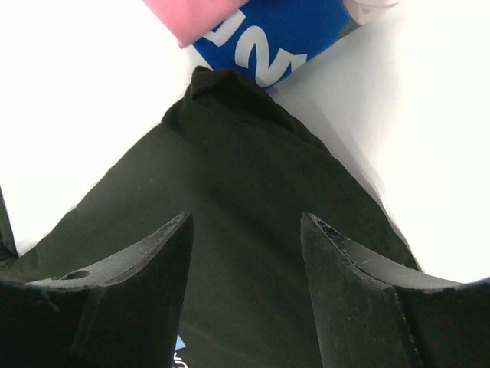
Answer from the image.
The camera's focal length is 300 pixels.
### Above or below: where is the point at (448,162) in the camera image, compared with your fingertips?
The point at (448,162) appears above the fingertips in the camera image.

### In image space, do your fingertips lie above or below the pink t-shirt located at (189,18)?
In the shot, the fingertips are below the pink t-shirt located at (189,18).

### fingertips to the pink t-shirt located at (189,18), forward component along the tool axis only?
The pink t-shirt located at (189,18): 54 millimetres.

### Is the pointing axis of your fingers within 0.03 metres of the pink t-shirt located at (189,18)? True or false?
false

